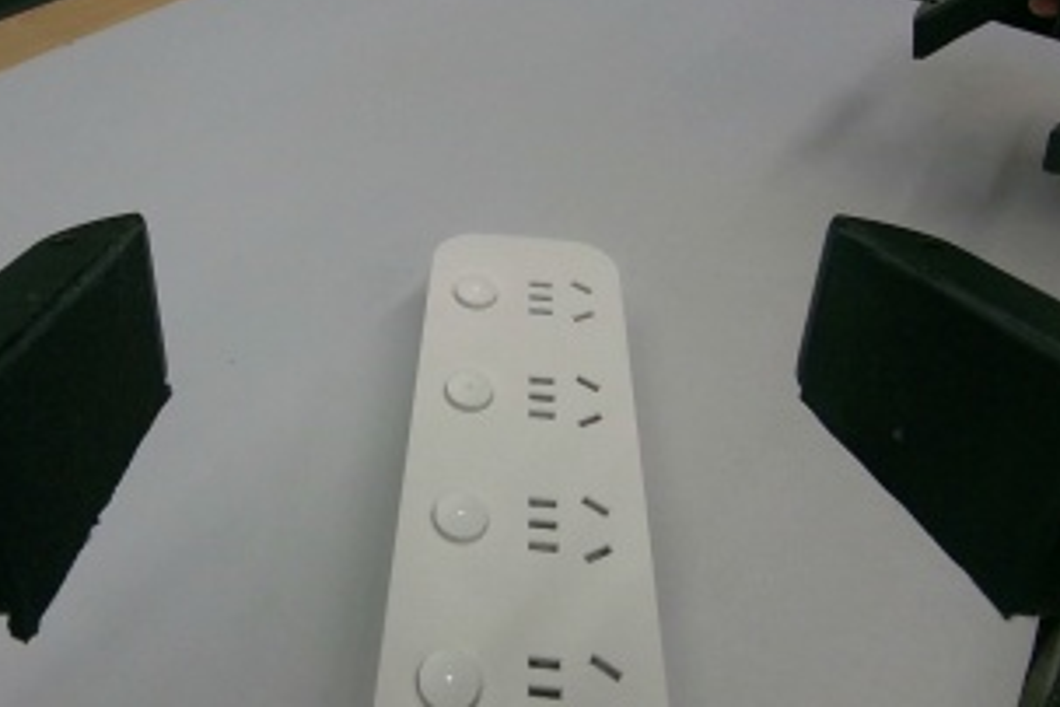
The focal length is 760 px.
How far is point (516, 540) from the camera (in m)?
0.200
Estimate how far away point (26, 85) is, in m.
0.415
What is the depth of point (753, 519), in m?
0.238
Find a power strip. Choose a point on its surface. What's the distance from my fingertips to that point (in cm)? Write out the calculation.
Where the fingertips would meet: pixel (494, 301), depth ~ 11.2 cm
Power strip: pixel (509, 460), depth ~ 21.7 cm
Forward = object depth - fingertip depth = 21.7 - 11.2 = 10.5 cm
Right of the fingertips ~ 1.4 cm
Down from the fingertips ~ 4.7 cm
Total distance = sqrt(forward**2 + right**2 + down**2) = sqrt(10.5**2 + 1.4**2 + 4.7**2) = 11.6 cm
